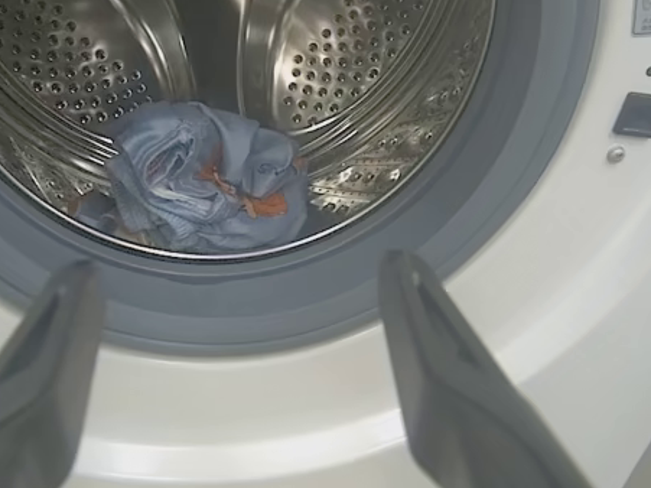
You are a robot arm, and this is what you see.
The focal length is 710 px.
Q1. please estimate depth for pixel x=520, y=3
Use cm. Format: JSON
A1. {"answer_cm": 32.6}

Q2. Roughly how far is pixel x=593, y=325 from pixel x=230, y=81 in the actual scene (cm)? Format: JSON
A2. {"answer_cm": 39.7}

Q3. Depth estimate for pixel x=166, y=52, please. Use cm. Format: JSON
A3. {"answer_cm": 63.0}

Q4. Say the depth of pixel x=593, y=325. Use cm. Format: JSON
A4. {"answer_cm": 39.9}

